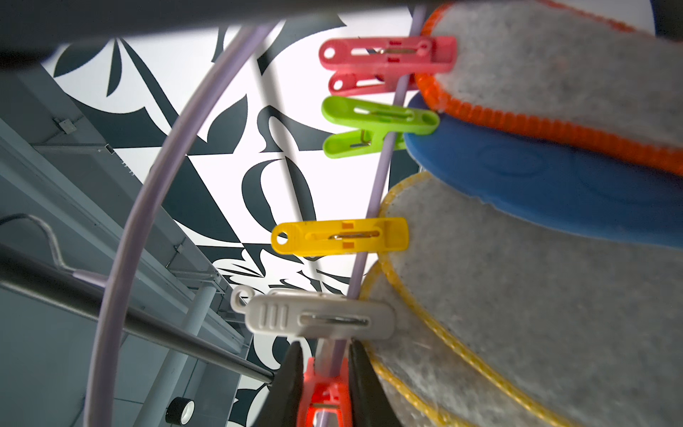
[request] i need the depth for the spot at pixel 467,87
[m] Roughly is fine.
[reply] Maybe 0.11m.
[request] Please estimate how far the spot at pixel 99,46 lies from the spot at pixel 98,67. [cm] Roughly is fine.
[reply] About 3cm.
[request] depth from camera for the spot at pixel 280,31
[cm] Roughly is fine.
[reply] It's 26cm away.
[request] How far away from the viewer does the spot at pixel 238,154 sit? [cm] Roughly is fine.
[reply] It's roughly 39cm from the lens.
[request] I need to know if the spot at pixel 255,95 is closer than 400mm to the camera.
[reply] Yes.
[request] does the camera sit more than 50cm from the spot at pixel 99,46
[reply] No.
